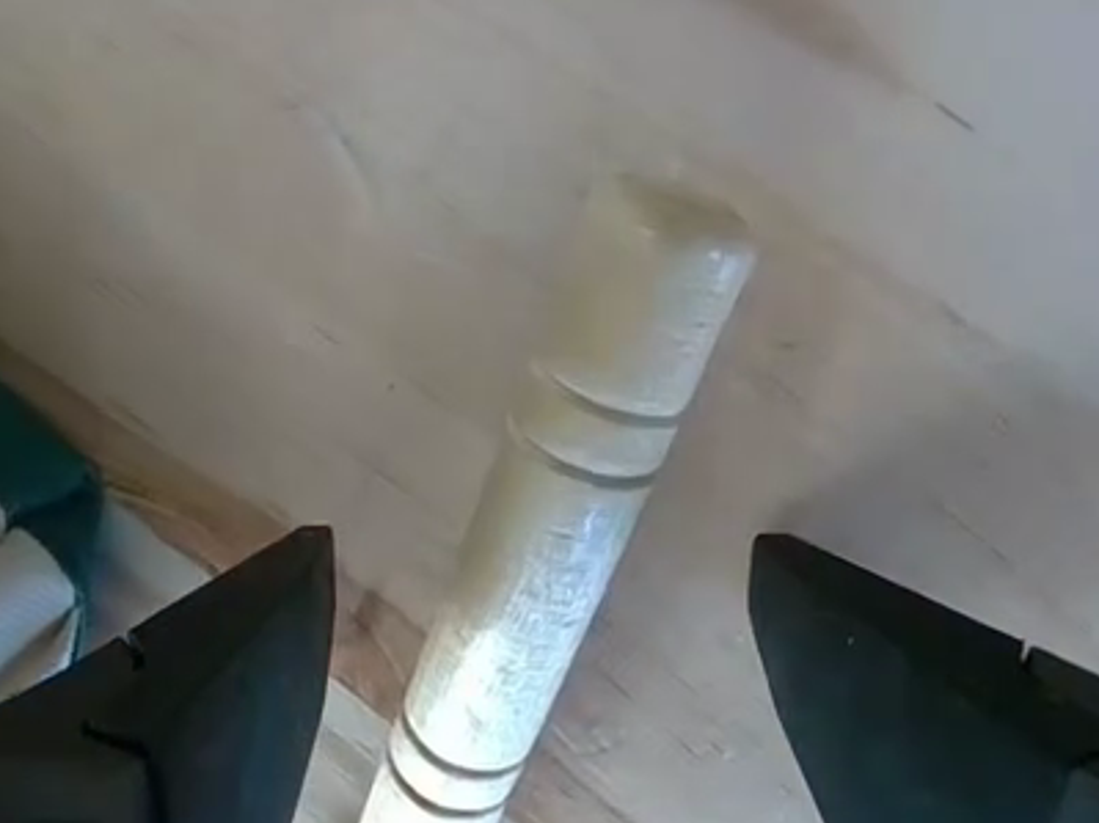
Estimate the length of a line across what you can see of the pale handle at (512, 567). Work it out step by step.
Actual span ≈ 1.7 cm
Opposite edges: (464, 545), (597, 606)
Apparent span = sqrt((597 - 464)^2 + (606 - 545)^2) = 146 px
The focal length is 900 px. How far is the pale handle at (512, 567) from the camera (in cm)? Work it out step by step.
Distance = focal length * actual span / apparent span = 900 * 1.7 / 146 = 10.5 cm
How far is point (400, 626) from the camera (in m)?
0.128
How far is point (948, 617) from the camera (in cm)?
8.0
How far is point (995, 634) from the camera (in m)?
0.077
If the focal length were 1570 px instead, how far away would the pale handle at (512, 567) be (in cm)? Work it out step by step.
Distance = focal length * actual span / apparent span = 1570 * 1.7 / 146 = 18.3 cm
